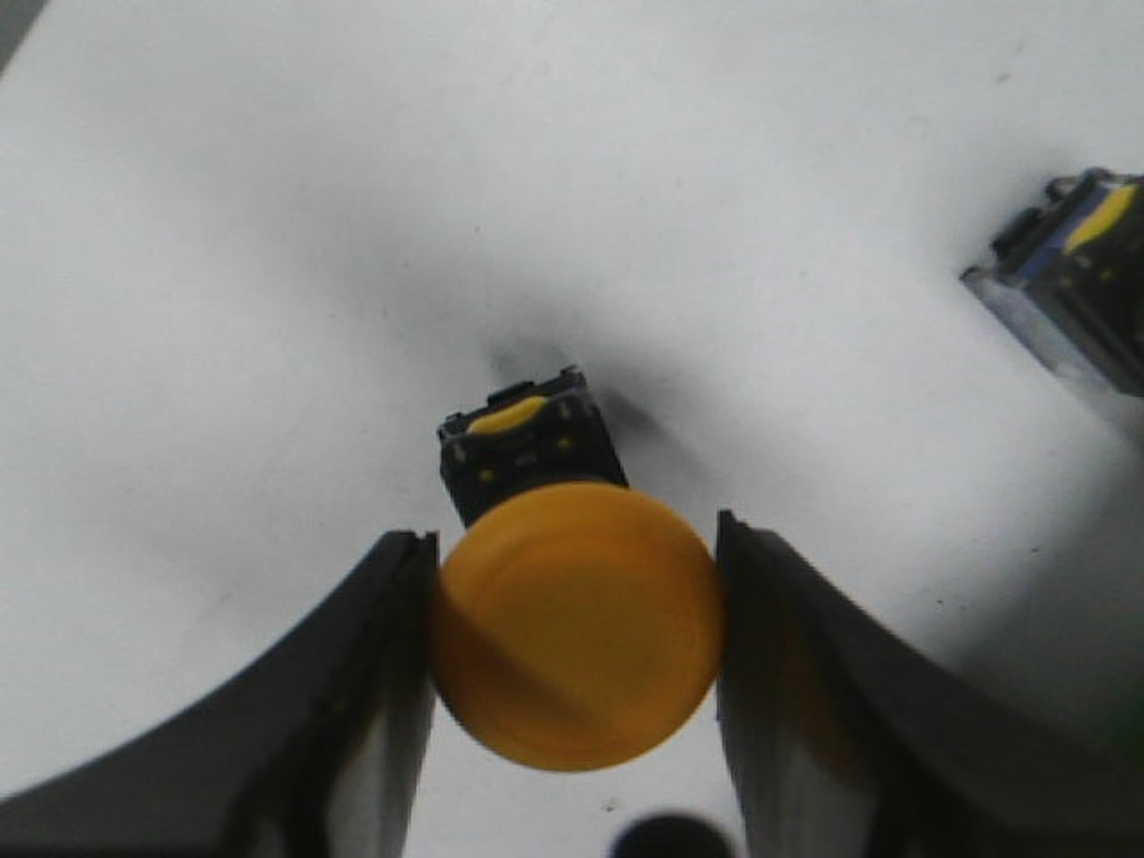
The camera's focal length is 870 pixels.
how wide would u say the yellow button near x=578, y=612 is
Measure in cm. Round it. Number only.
4
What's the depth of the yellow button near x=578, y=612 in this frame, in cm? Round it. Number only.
12
